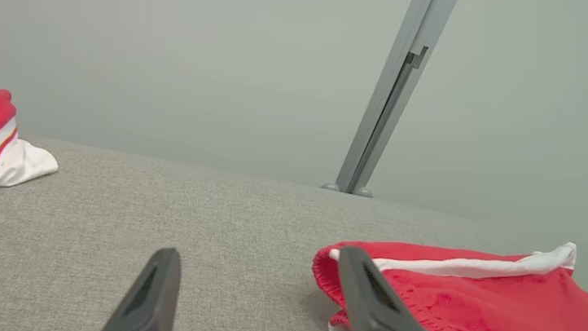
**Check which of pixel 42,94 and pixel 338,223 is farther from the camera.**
pixel 42,94

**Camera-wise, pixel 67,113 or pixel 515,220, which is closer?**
pixel 67,113

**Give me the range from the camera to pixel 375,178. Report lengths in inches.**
30.3 inches

